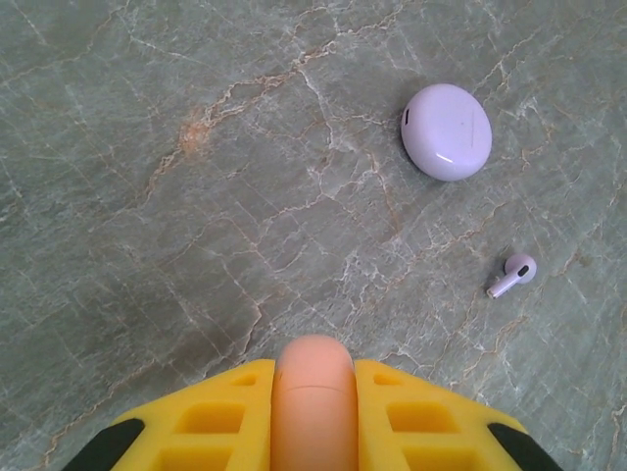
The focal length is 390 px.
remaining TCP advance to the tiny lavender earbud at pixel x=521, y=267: 10 cm
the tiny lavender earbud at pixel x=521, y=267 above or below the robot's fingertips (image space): above
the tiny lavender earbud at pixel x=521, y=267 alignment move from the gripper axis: right 11 cm and down 3 cm
